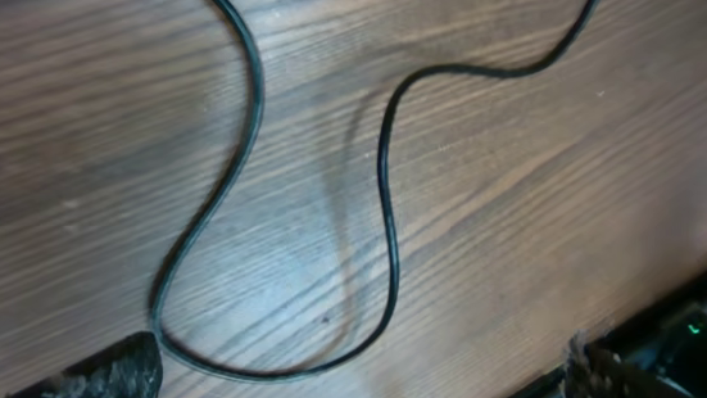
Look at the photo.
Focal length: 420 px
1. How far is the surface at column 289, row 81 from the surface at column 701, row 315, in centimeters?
40.4 cm
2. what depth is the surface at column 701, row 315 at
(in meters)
0.350 m
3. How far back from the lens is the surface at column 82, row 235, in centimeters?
17.6 cm
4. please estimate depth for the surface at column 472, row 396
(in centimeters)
31.8 cm
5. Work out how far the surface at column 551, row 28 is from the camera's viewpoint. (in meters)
0.224 m
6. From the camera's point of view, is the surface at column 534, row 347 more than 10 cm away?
Yes
